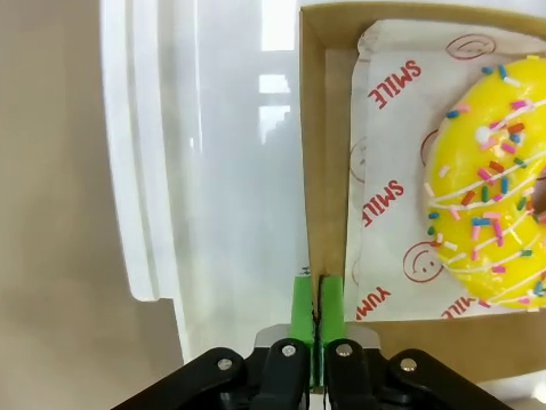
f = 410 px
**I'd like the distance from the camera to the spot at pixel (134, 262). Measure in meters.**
about 0.146 m

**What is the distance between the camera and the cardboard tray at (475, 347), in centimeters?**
about 15.1 cm

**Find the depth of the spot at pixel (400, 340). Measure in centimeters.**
about 16.0 cm

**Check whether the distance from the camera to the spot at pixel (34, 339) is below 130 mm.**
no

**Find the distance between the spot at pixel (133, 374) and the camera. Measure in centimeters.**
about 19.8 cm

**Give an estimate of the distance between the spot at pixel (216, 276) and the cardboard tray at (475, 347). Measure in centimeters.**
about 11.2 cm

